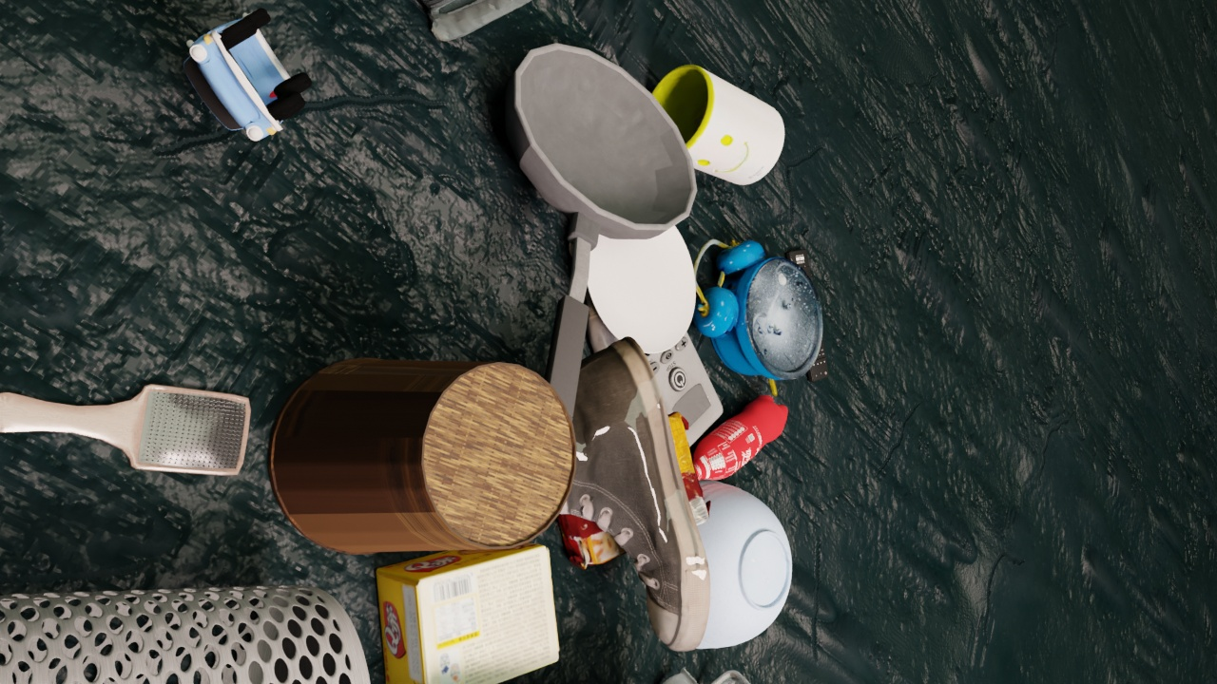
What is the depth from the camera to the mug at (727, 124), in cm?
80.2
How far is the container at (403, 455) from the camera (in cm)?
53.1
